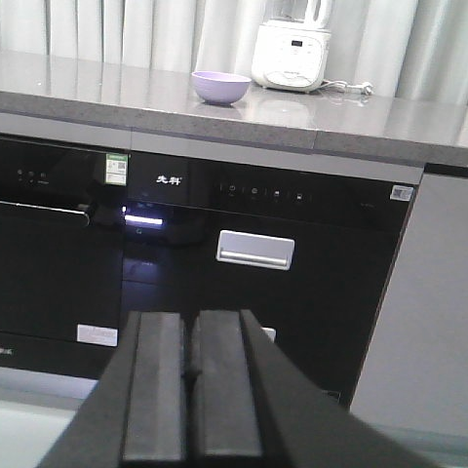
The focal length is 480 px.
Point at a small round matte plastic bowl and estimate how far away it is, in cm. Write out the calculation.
Pixel: (220, 88)
Edge pixels: (193, 84), (245, 92)
Size in the image = √((245 - 193)² + (92 - 84)²) = 53 px
Physical size ≈ 11.2 cm
Depth = focal length · physical size / size in the image = 480 · 11.2 / 53 = 101.4 cm
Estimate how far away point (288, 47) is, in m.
1.303
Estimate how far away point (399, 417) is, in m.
1.200
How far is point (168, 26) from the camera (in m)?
1.500
